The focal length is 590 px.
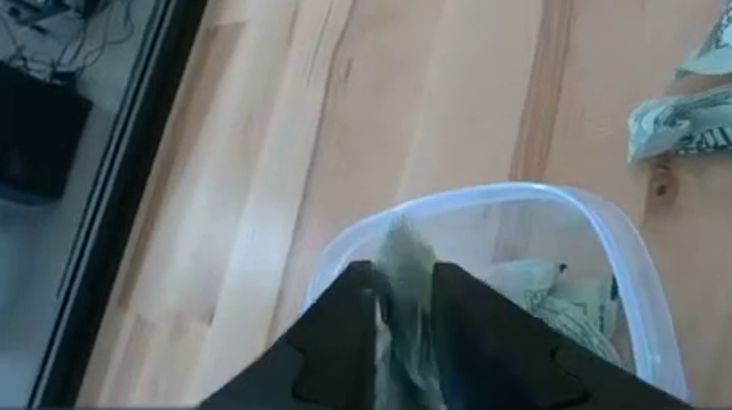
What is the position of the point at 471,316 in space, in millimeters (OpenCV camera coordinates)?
(15, 15, 83)

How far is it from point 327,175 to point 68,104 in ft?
8.224

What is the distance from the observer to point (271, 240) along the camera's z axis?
264 mm

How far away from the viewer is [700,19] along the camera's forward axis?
173 mm

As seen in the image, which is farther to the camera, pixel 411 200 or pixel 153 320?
pixel 153 320

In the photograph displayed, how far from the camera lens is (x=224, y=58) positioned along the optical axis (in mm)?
330

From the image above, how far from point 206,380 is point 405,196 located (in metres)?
0.127

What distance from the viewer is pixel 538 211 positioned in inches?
7.42

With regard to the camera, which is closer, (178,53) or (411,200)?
(411,200)

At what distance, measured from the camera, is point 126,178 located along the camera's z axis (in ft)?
1.115

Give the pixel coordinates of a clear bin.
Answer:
(491, 195)

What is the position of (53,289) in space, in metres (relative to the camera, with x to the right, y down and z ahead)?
(-1.194, 0.322, 2.214)

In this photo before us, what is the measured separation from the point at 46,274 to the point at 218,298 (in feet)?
7.697

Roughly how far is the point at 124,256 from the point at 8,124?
7.545ft

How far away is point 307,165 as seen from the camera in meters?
0.263

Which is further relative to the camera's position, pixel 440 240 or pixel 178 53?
pixel 178 53

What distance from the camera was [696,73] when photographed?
15.8 cm

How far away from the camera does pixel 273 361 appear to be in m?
0.069
